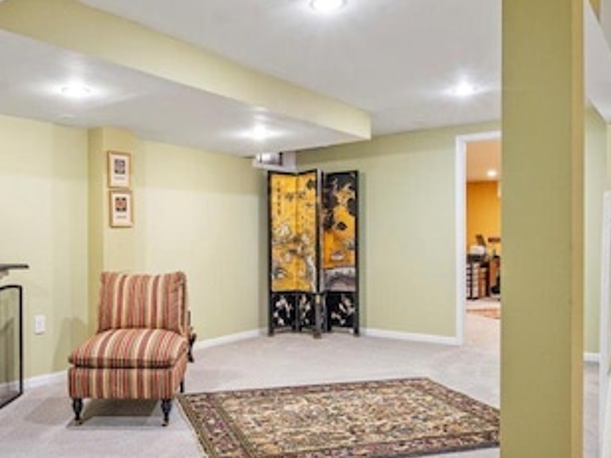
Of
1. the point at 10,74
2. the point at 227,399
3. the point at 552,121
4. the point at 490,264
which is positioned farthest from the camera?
the point at 490,264

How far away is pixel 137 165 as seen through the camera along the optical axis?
5.28 m

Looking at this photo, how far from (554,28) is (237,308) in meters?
5.10

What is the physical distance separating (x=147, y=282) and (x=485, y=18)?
2.81 meters

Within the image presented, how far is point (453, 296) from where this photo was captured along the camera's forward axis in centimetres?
624

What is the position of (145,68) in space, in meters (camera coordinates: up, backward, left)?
(0.96, -3.18, 0.97)

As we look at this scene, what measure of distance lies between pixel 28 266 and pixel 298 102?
8.50 ft

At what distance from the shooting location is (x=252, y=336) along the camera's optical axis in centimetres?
669

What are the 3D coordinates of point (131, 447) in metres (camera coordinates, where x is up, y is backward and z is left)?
(-1.25, -3.01, 1.00)

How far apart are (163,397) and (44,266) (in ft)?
5.89

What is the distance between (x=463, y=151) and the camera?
20.6ft

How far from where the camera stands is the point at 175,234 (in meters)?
5.77

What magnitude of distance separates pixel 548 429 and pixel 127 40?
2765mm

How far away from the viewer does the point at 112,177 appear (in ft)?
15.5

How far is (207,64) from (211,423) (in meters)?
2.37

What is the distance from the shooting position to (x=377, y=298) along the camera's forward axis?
22.0ft

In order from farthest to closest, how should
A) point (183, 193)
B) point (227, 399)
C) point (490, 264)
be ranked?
point (490, 264) → point (183, 193) → point (227, 399)

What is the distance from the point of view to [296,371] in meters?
4.89

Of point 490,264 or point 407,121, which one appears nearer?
point 407,121

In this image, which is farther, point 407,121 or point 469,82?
point 407,121

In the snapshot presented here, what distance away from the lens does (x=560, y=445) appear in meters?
1.99

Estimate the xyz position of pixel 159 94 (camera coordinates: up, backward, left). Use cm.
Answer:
(92, -364, 101)
